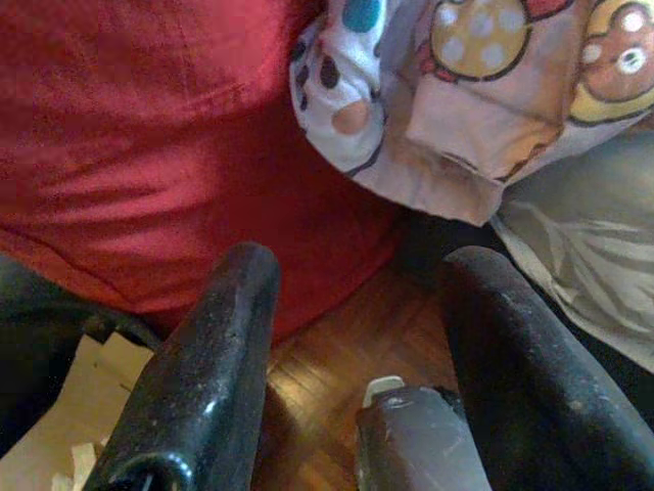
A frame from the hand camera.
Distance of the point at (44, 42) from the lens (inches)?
6.0 inches

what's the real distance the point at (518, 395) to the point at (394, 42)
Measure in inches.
12.1 inches

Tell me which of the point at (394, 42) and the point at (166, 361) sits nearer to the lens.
The point at (166, 361)

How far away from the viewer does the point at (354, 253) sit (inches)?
23.2 inches

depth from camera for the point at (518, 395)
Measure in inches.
2.5 inches

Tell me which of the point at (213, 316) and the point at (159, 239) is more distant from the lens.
The point at (159, 239)

